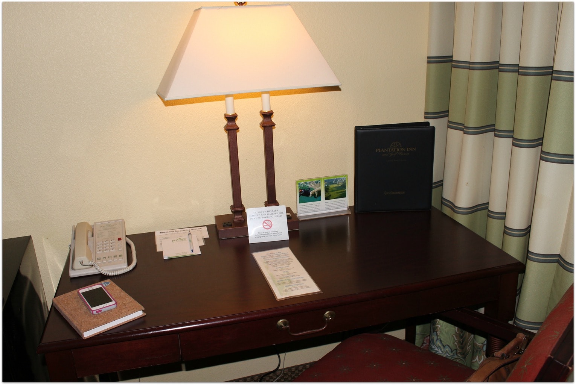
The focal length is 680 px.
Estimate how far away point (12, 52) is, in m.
1.916
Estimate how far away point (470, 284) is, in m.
1.892
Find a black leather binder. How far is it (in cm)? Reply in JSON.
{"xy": [393, 166], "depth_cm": 218.8}
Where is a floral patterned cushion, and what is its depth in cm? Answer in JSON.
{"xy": [383, 363], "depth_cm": 191.8}
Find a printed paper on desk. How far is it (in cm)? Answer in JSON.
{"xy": [285, 274], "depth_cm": 187.0}
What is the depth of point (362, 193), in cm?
221.8
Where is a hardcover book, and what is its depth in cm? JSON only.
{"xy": [99, 319], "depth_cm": 169.3}
